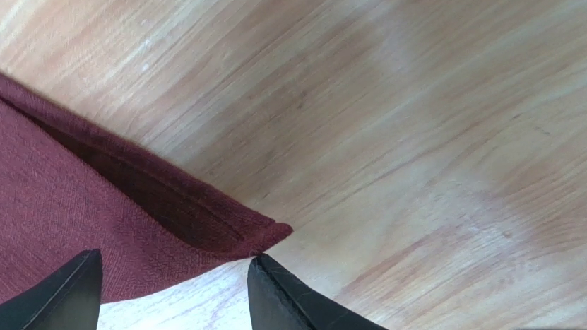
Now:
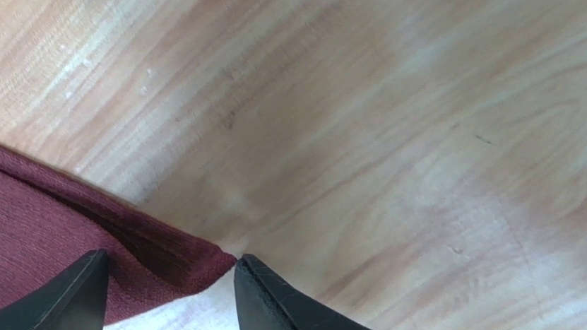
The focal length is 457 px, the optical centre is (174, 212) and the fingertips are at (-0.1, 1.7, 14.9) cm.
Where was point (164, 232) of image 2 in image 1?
[225, 203]
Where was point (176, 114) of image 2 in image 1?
[249, 91]
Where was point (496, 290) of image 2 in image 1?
[541, 272]
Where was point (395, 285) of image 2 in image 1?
[444, 264]
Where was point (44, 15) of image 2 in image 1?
out of view
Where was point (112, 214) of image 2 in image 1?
[178, 183]
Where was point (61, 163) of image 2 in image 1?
[130, 133]
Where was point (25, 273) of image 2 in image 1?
[75, 240]
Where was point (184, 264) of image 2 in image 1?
[238, 235]
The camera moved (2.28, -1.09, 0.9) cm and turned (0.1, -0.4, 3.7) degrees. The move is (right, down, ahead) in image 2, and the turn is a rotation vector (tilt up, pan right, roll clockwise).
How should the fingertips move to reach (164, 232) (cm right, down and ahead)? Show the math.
Match in image 1: (225, 203)
Lens distortion: small
Corrected for the turn = (225, 203) rotated by (-0.1, 0.4, -3.7) degrees = (228, 200)
Shift in x = 228 - 164 = 64 px
Pixels from centre = 228 - 174 = 54 px
Depth = (focal length * move right - pixels from centre * move ahead) / shift = (457 * 2.28 - 54 * 0.9) / 64 = (1041.96 - 48.6) / 64 = 993.36 / 64 = 15.5 cm
Right of the camera = (x - centre x) * depth / focal length = (164 - 174) * 15.5 / 457 = -0.3 cm
Down from the camera = (y - centre y) * depth / focal length = (232 - 212) * 15.5 / 457 = 0.7 cm
Offset = (right, down, depth) - fingertips = (-0.3, 0.7, 15.5) - (-0.1, 1.7, 14.9) = (-0.2, -1.0, 0.6) cm
Would closing now pinch that exact spot? maybe
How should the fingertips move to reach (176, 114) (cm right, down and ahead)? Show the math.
Match in image 1: (249, 91)
Lens distortion: small
Corrected for the turn = (249, 91) rotated by (-0.1, 0.4, -3.7) degrees = (244, 87)
Shift in x = 244 - 176 = 68 px
Pixels from centre = 244 - 174 = 70 px
Depth = (focal length * move right - pixels from centre * move ahead) / shift = (457 * 2.28 - 70 * 0.9) / 68 = (1041.96 - 63) / 68 = 978.96 / 68 = 14.4 cm
Right of the camera = (x - centre x) * depth / focal length = (176 - 174) * 14.4 / 457 = 0.1 cm
Down from the camera = (y - centre y) * depth / focal length = (114 - 212) * 14.4 / 457 = -3.1 cm
Offset = (right, down, depth) - fingertips = (0.1, -3.1, 14.4) - (-0.1, 1.7, 14.9) = (0.2, -4.8, -0.5) cm
Would closing now pinch that exact spot? no
